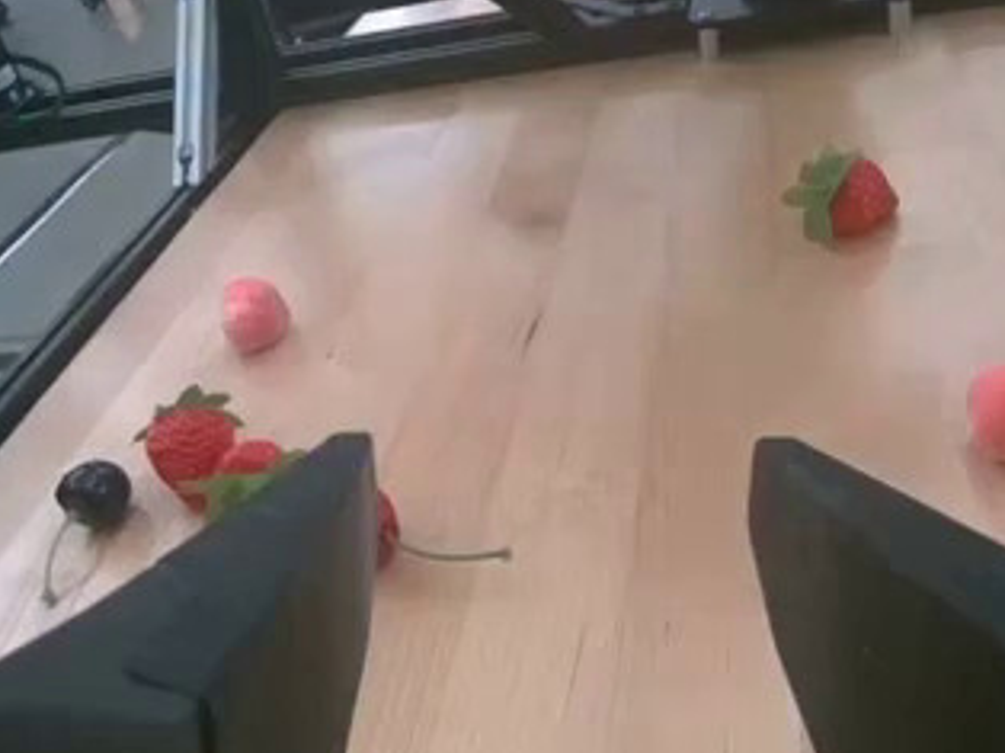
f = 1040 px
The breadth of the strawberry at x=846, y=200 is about 3.5 centimetres.
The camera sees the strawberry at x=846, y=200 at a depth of 42.0 centimetres.
